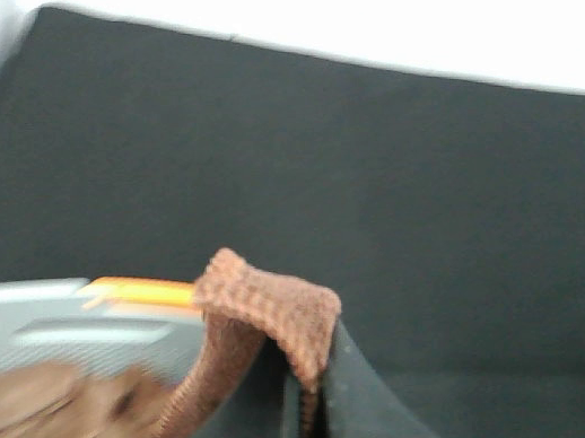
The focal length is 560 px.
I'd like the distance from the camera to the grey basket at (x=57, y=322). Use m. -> 0.467 m
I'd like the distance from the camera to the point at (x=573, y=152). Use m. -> 1.015 m
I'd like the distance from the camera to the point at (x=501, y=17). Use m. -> 1.041 m
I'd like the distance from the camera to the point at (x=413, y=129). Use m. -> 0.952 m
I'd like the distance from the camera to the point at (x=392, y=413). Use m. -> 0.079 m
